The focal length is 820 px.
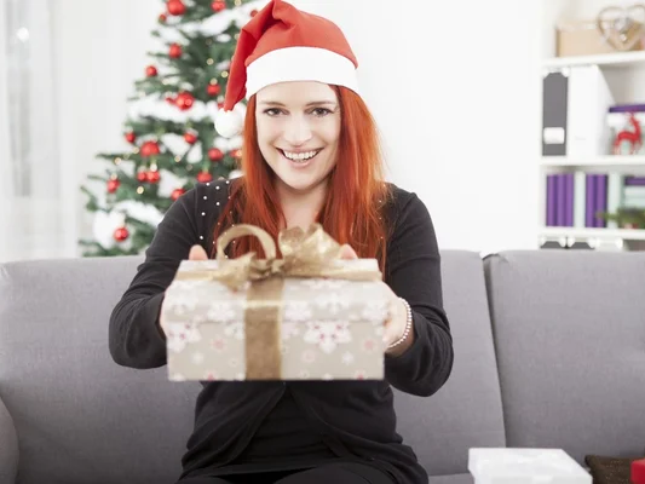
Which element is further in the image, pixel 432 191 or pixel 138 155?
pixel 432 191

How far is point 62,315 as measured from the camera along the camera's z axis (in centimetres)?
173

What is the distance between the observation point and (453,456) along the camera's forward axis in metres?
1.76

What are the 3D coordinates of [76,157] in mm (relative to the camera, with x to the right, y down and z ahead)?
(-1144, -392, 3830)

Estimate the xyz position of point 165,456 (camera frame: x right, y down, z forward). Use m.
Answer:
(-0.33, 0.44, 1.70)

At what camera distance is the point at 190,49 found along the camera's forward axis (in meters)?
3.33

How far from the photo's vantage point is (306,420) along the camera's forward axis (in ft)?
4.39

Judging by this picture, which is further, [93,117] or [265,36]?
[93,117]

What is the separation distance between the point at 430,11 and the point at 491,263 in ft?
9.00

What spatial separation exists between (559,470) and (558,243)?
264 cm

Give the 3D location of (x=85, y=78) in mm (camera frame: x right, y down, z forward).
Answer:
(-1103, -762, 3824)

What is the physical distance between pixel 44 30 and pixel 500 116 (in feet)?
7.26

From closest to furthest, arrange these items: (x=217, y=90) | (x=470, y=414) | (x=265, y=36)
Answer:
(x=265, y=36) → (x=470, y=414) → (x=217, y=90)

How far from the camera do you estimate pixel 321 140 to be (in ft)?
4.70

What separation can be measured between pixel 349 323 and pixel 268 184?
58 cm

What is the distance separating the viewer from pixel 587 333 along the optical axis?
5.94 ft

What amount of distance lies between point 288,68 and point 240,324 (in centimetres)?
60

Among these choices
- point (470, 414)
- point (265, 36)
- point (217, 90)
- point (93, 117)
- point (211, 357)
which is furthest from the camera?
point (93, 117)

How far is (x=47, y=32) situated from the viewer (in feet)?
11.9

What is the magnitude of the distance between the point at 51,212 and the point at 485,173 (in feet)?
7.02

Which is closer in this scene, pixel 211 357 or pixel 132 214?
pixel 211 357

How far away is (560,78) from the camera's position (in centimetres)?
368

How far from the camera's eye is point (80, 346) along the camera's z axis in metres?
1.72
